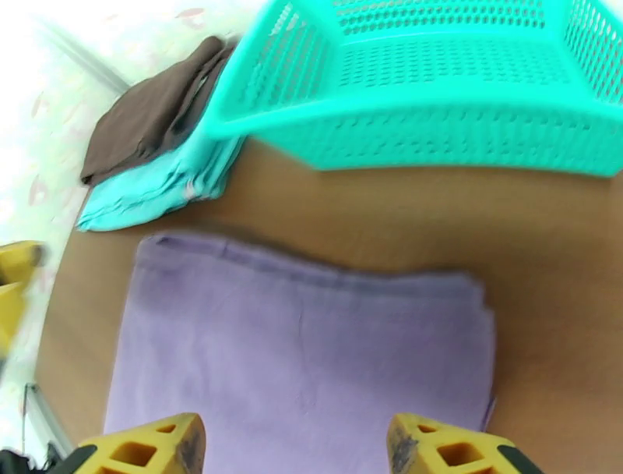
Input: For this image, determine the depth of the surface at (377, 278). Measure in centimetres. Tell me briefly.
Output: The depth is 22.4 cm.
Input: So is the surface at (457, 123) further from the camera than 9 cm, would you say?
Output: Yep
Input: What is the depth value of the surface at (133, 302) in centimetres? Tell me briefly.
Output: That's 34.3 cm.
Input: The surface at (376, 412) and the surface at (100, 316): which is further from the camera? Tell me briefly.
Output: The surface at (100, 316) lies farther out.
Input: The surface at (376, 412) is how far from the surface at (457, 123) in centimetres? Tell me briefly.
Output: Somewhere around 18.6 cm.
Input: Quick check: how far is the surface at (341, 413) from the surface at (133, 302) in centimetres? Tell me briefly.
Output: It comes to 27.1 cm.
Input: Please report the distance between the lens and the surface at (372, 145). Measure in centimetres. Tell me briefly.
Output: It's about 21.6 cm away.
